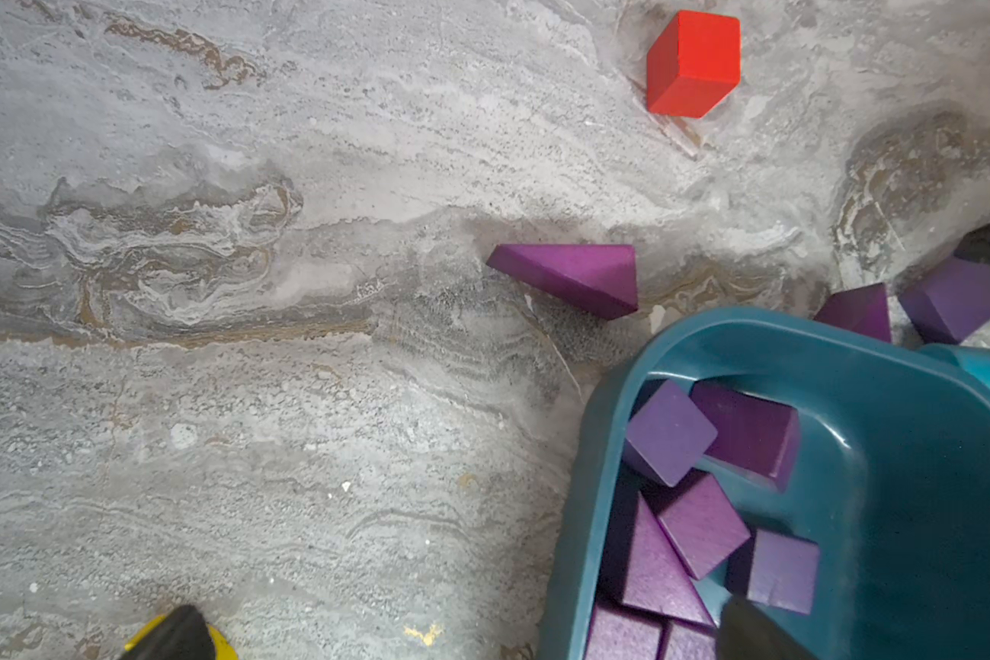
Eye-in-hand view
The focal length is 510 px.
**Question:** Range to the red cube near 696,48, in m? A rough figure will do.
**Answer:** about 0.22 metres

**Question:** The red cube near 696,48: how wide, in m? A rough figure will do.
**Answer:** about 0.04 metres

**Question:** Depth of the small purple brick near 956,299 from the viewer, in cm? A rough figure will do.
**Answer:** about 24 centimetres

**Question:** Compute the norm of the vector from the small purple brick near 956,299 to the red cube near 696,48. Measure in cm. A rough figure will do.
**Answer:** about 17 centimetres

